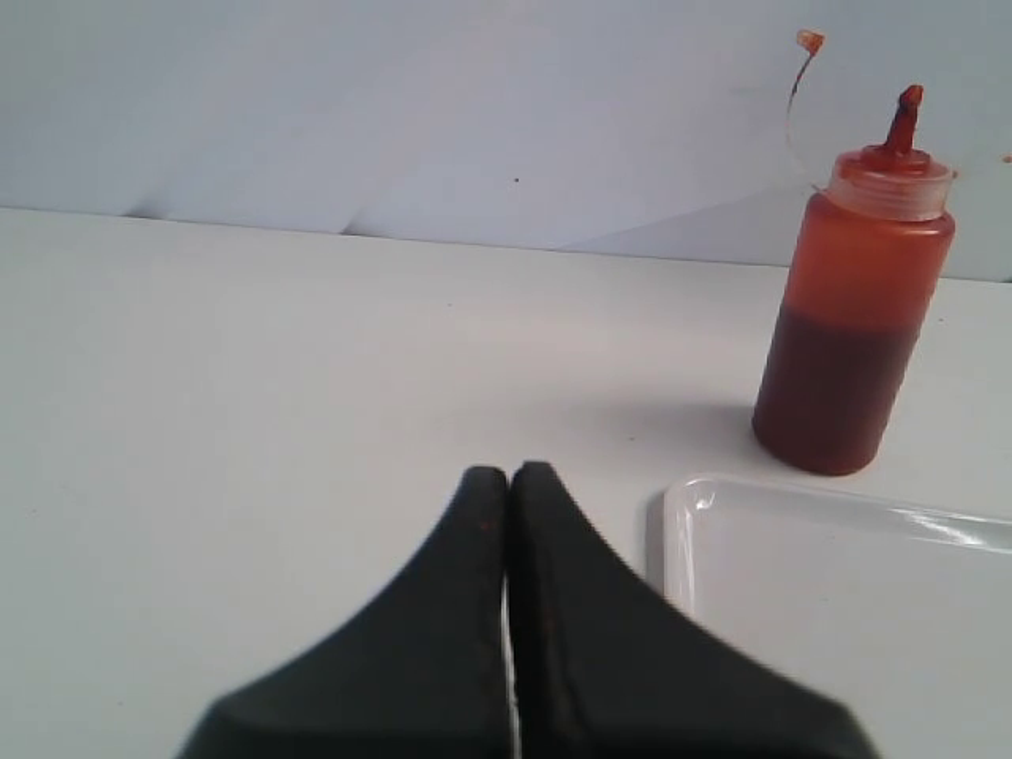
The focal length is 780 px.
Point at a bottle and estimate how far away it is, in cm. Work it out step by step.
Pixel: (849, 310)
Endpoints: (793, 465), (918, 116)
Span in pixels = √((918 − 793)² + (465 − 116)²) = 371 px
Physical span ≈ 19.3 cm
Depth = focal length × physical span / span in pixels = 780 × 19.3 / 371 = 40.6 cm
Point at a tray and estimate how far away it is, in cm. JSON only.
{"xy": [698, 513], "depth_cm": 40.7}
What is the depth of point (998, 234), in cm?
65.7
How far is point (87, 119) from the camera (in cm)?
66.2
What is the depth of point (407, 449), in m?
0.444
